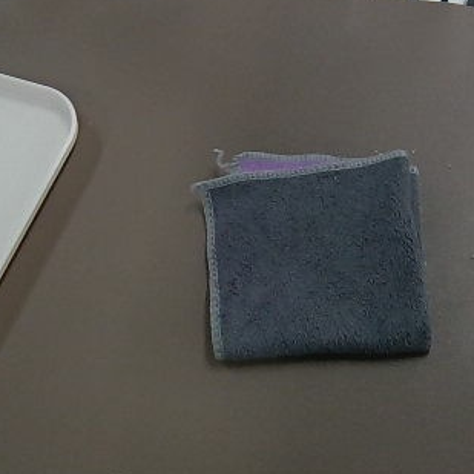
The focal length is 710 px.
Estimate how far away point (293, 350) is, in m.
0.39
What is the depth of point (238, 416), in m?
0.39
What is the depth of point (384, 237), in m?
0.41
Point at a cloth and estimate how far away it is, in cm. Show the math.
Location: (313, 243)
Opposite edges: (207, 262), (421, 246)
Span in pixels = sqrt((421 - 207)**2 + (262 - 246)**2) = 215 px
Actual span ~ 12.4 cm
Depth = focal length * actual span / span in pixels = 710 * 12.4 / 215 = 40.9 cm
